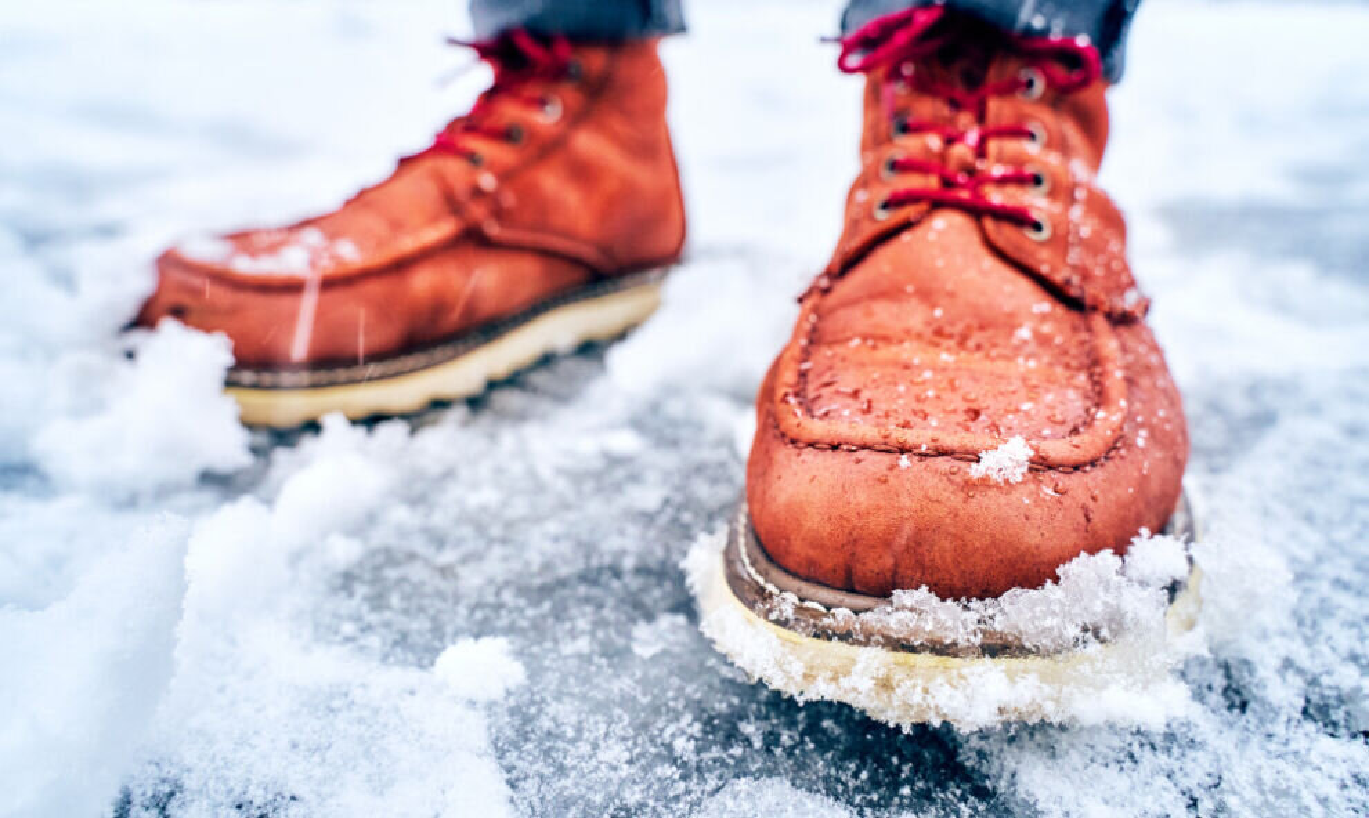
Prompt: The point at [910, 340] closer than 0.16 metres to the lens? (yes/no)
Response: no

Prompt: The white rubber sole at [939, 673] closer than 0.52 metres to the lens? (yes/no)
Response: yes

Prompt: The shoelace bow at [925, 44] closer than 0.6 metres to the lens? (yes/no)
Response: yes

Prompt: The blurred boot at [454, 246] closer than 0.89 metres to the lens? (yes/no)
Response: yes

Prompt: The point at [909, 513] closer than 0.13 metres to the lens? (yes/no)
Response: no

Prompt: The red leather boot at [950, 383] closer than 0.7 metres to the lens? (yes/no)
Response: yes

